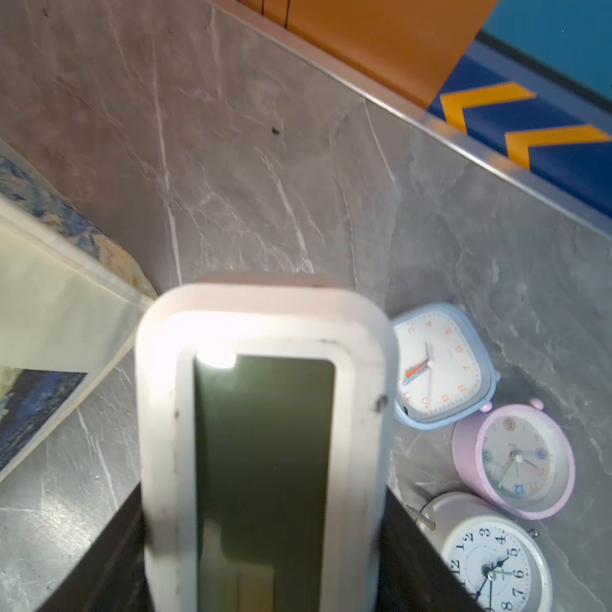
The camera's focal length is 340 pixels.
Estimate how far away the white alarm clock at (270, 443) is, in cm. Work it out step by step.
Physical size ≈ 4.7 cm
Edge pixels: (139, 443), (390, 443)
Size in the image = 390 − 139 = 251 px
Distance from the camera = focal length × physical size ÷ size in the image = 340 × 4.7 ÷ 251 = 6.4 cm
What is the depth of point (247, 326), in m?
0.06
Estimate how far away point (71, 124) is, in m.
0.38
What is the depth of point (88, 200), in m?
0.36
